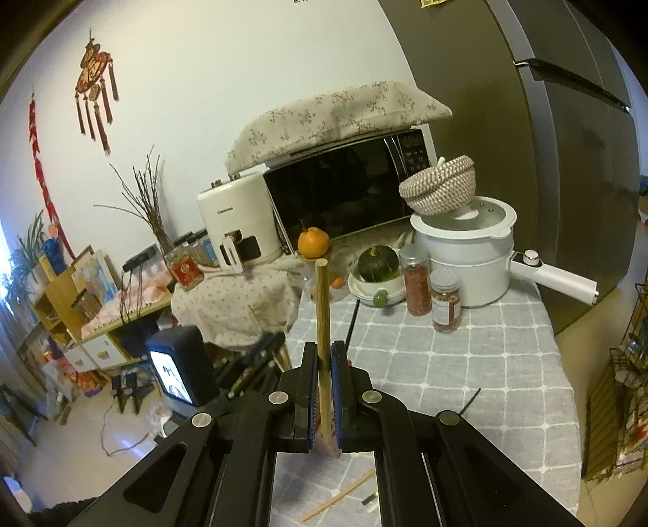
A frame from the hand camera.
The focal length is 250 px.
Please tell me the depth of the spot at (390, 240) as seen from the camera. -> 71.3 centimeters
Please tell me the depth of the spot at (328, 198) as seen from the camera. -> 62.5 centimeters
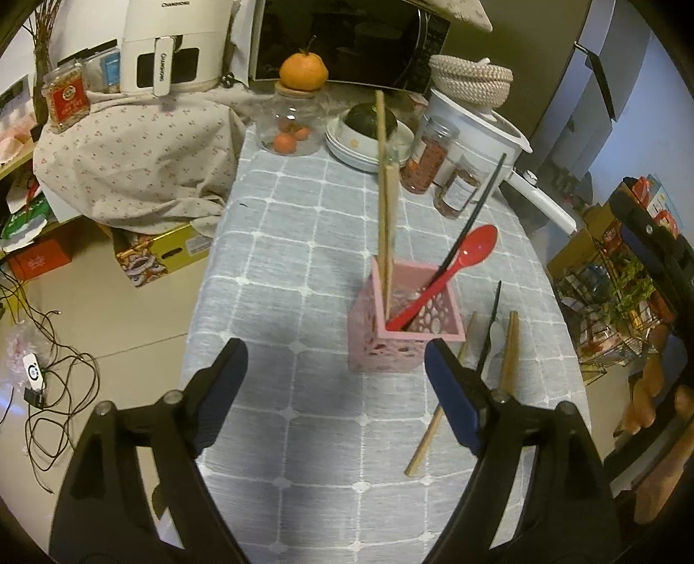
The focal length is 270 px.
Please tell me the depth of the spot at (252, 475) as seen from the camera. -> 17.5 centimeters
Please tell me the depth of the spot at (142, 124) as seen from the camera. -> 34.3 centimeters
